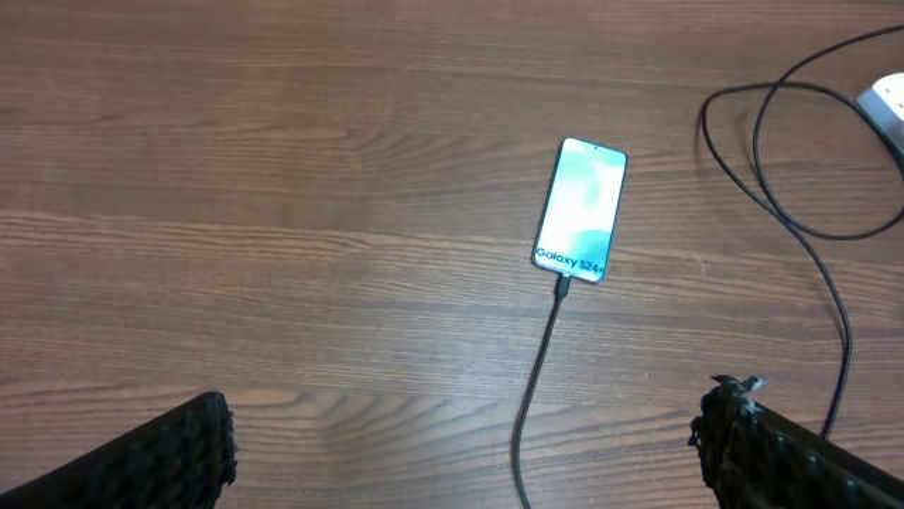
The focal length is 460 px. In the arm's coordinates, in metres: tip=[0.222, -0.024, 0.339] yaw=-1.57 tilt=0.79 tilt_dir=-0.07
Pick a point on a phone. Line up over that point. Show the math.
Phone: pixel (572, 245)
Where the gripper would land: (422, 415)
Gap right in the picture ≈ 0.151 m
Gap up in the picture ≈ 0.168 m
Picture right, in the arm's axes = (cos(yaw), sin(yaw)) = (cos(-1.57), sin(-1.57)) = (0.001, -1.000)
Picture up, in the arm's axes = (-sin(yaw), cos(yaw)) = (1.000, 0.001)
Move = gap right · picture right + gap up · picture up = 0.151 · (0.001, -1.000) + 0.168 · (1.000, 0.001) = (0.168, -0.151) m
New position = tip + move = (0.222, -0.024) + (0.168, -0.151) = (0.390, -0.175) m
Distance to move = √(0.168² + (-0.151)²) = 0.226 m
Lined up before the move (within 0.02 m)? 0.226 ≥ 0.02, so no
